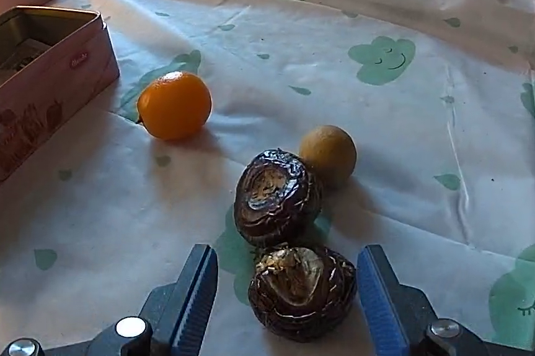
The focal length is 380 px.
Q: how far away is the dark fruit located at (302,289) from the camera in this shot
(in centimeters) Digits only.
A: 11.6
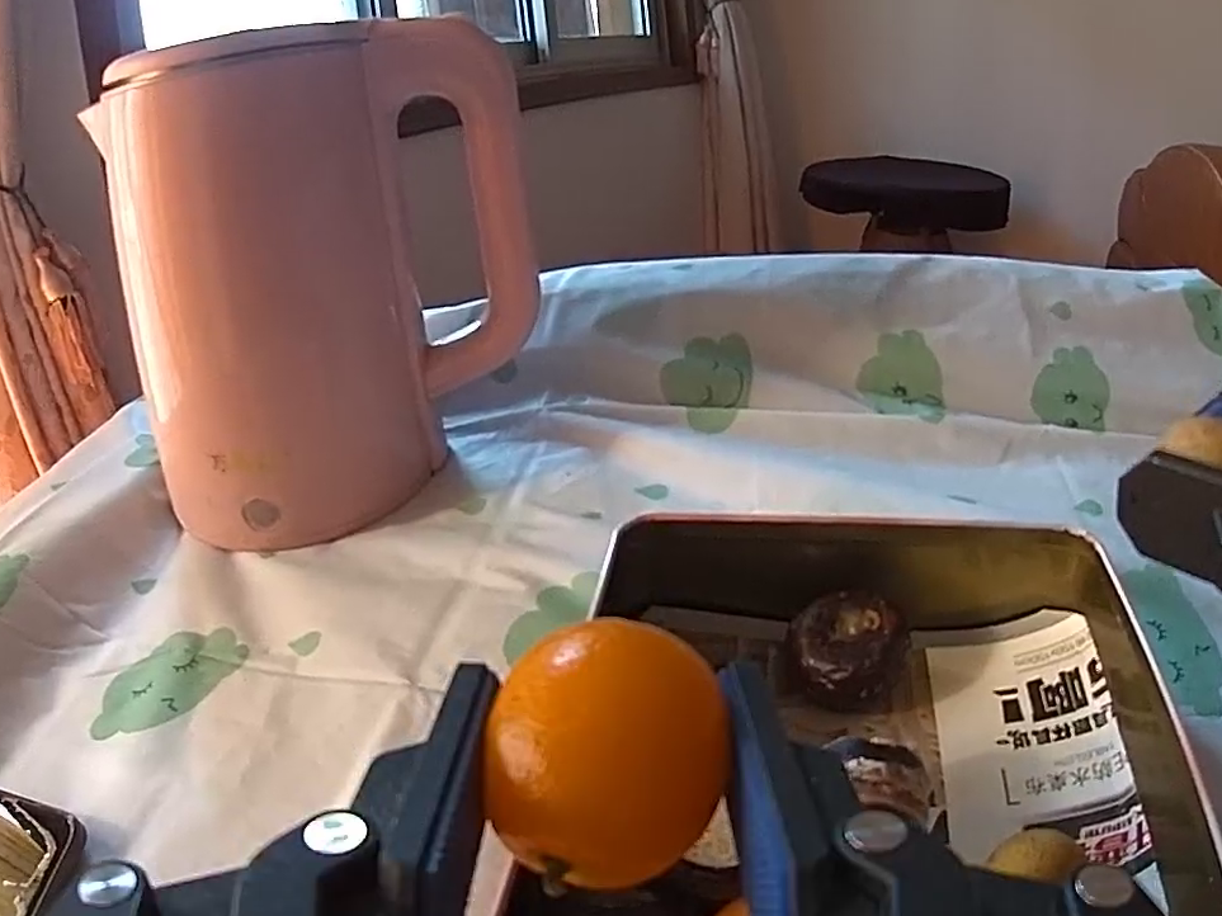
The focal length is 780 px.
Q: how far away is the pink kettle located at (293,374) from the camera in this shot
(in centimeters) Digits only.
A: 29.1
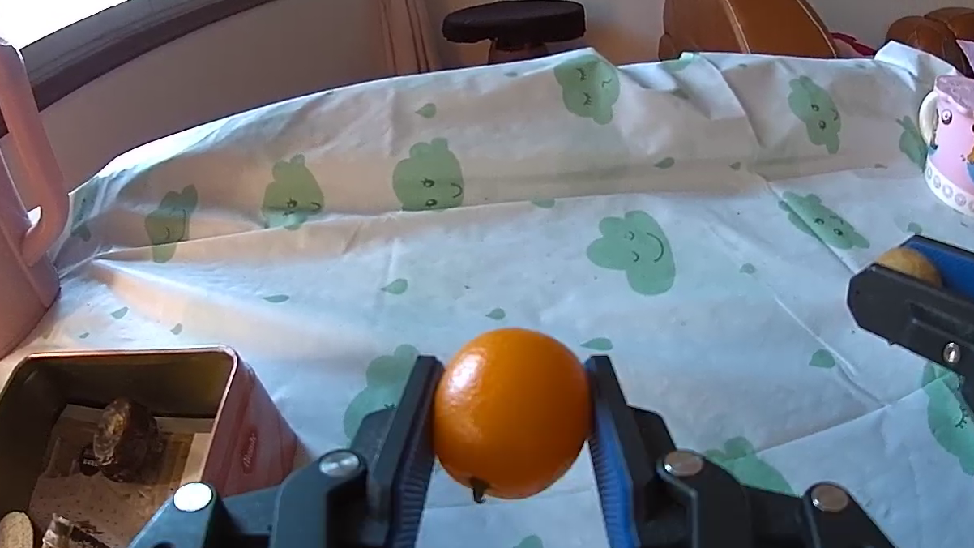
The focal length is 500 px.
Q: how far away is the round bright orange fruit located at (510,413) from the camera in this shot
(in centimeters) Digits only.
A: 9.3
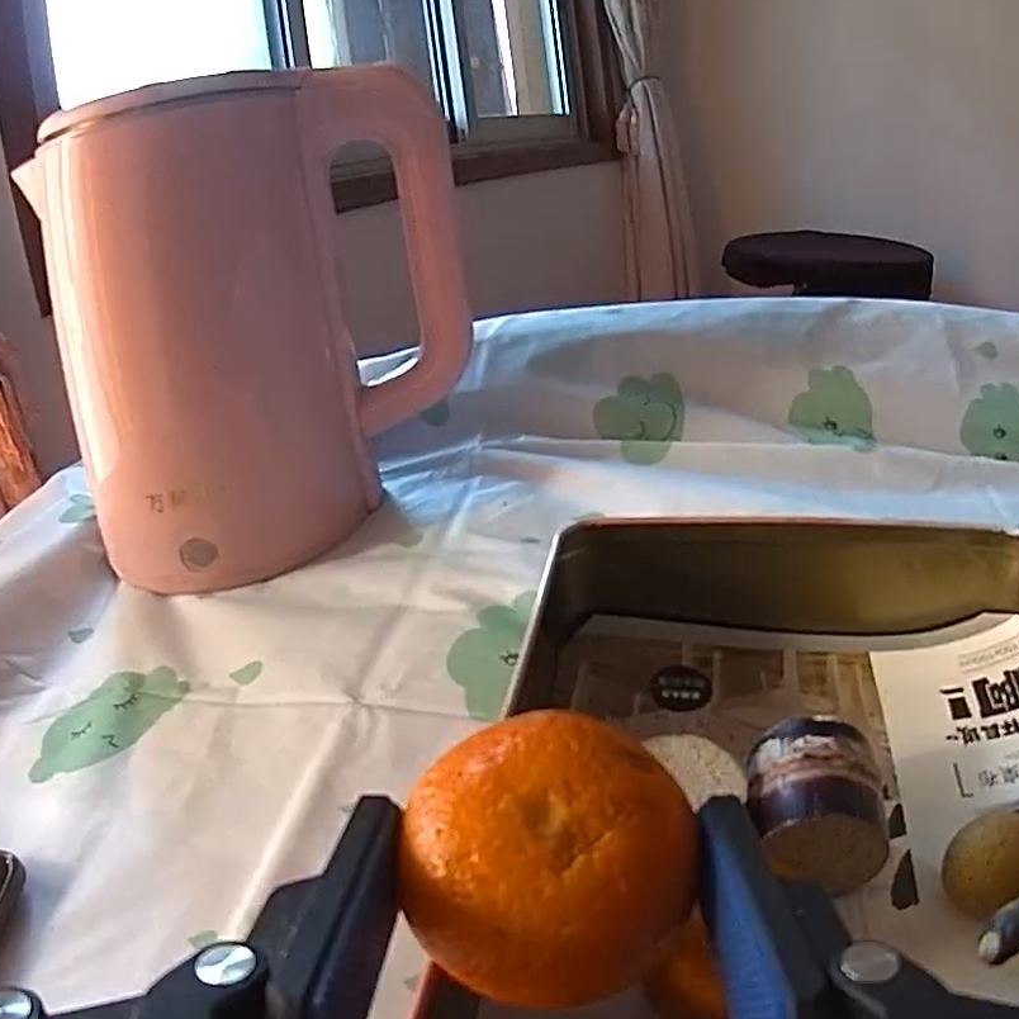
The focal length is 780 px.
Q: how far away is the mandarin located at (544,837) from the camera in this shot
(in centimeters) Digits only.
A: 10.0
